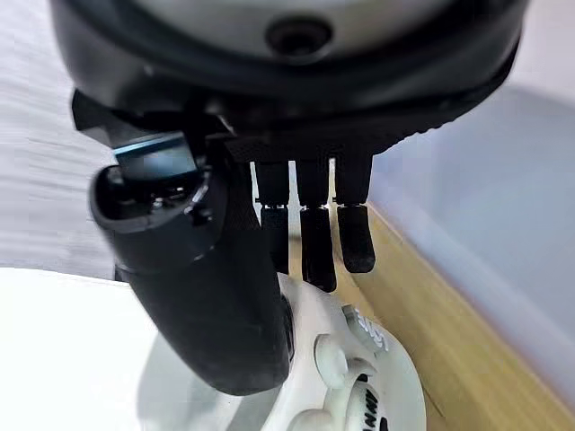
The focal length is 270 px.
Please tell me the depth of the spot at pixel [234, 247] as seen from the camera. Measure in millimetres. No need to be exact. Write numbers in words.

sixty-one millimetres

Which one's further back, the spot at pixel [273, 372] or the spot at pixel [82, 363]?

the spot at pixel [82, 363]

Depth of the spot at pixel [480, 39] from the viewer, in millimetres? No need to be exact. Write numbers in words.

forty-six millimetres

Let me check the distance from the spot at pixel [321, 175] to the spot at pixel [480, 39]. Measure in millimetres. No need to be exact. Write numbers in words.

ninety-four millimetres

